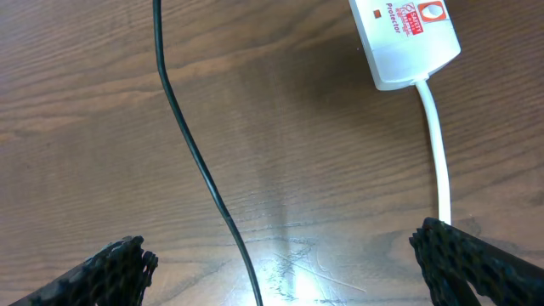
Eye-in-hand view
1. For the fingers to point straight at the socket at x=405, y=36, how much horizontal and vertical travel is needed?
right 10.6 cm, then up 6.5 cm
2. Approach-axis distance from fingertips to the socket at x=405, y=36, please.
16.3 cm
